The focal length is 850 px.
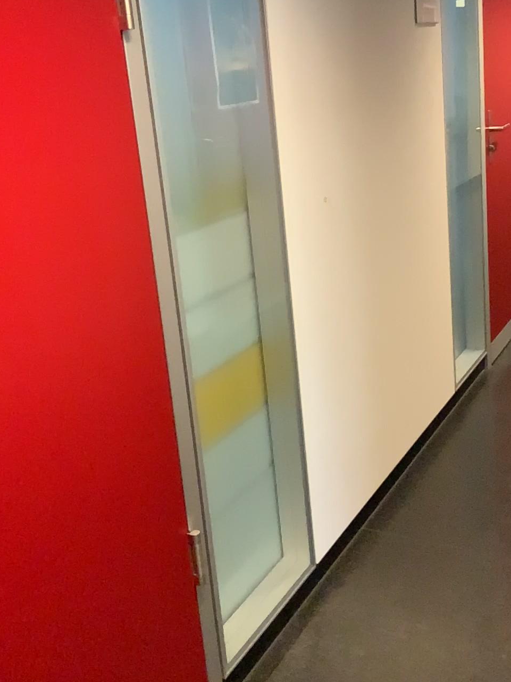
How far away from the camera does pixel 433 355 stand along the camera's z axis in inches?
123

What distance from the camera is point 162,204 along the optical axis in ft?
5.37

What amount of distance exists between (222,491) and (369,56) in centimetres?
131

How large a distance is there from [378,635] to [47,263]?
4.38 ft

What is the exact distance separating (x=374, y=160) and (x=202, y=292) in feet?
2.77

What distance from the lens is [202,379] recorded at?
2025 millimetres

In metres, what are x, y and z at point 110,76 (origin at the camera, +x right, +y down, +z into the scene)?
(-0.26, -0.47, 1.50)

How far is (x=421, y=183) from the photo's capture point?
2.89 metres

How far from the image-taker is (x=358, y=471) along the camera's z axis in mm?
2621

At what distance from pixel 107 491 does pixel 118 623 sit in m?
0.26

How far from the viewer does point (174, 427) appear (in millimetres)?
1747

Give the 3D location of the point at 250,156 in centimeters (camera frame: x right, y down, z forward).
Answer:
(-1, -45, 205)

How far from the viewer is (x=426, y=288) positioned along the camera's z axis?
300cm

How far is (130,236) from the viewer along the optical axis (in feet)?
5.23

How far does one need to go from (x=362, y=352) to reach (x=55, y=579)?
1313 millimetres

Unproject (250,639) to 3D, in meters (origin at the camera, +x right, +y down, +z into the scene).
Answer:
(-0.01, 0.73, 2.15)

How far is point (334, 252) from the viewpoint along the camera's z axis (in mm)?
2365
